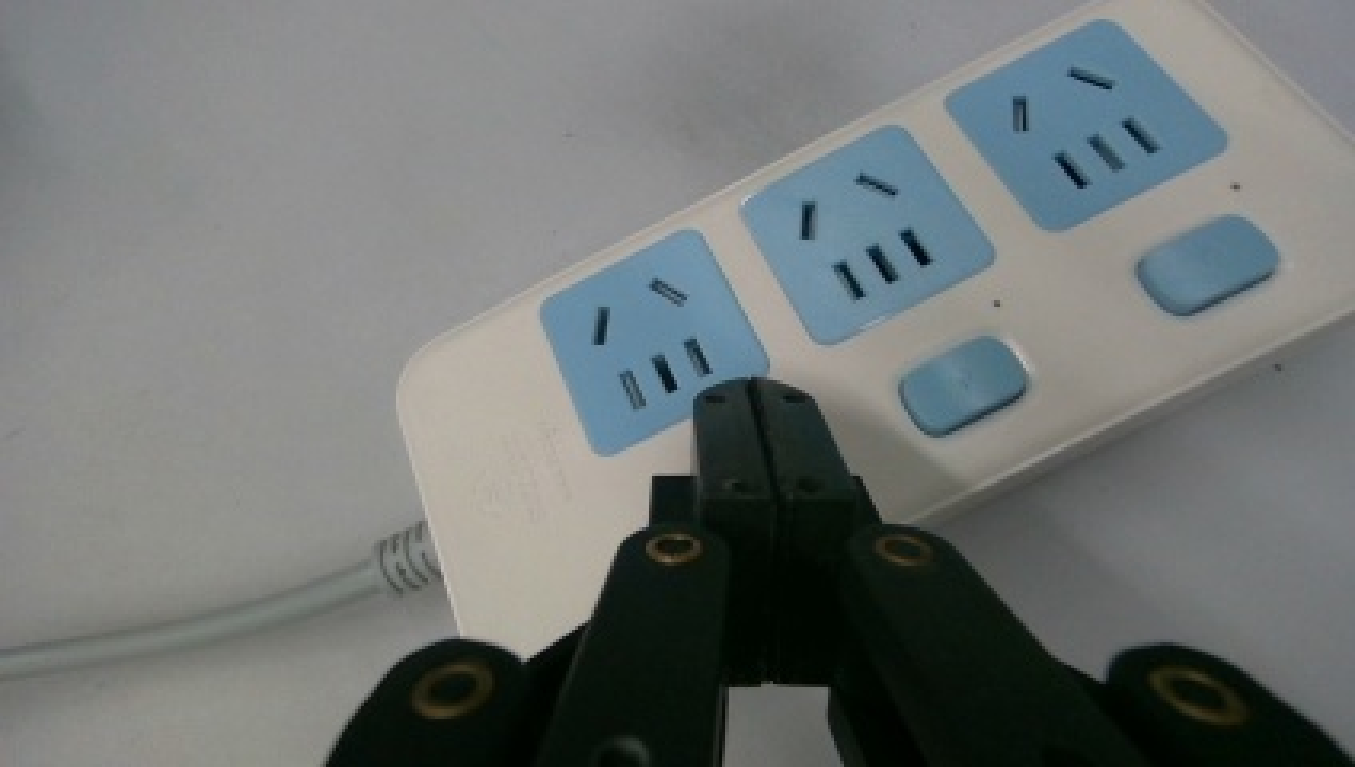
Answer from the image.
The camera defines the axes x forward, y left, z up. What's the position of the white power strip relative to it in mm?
(123, 34, -17)
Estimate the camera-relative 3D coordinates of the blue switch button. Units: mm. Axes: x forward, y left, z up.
(109, -45, 0)
